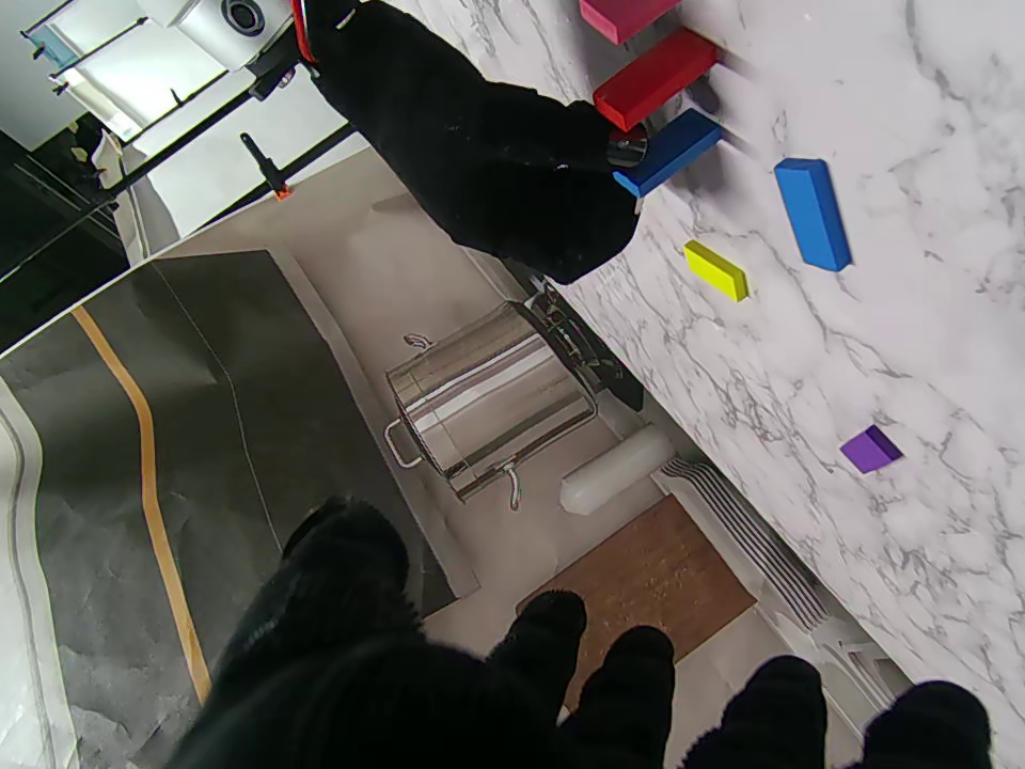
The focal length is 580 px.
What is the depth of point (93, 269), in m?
3.747
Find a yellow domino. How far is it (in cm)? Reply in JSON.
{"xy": [709, 265], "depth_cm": 32.2}
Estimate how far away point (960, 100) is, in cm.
14.4
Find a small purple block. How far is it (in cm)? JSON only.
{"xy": [870, 450], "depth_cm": 30.2}
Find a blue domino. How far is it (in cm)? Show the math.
Position in the image: (804, 174)
Opposite edges: (797, 158), (832, 270)
Apparent size = sqrt((832 - 797)**2 + (270 - 158)**2) = 117 px
True size ~ 4.5 cm
Distance = focal length * true size / apparent size = 580 * 4.5 / 117 = 22.3 cm
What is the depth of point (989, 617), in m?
0.330
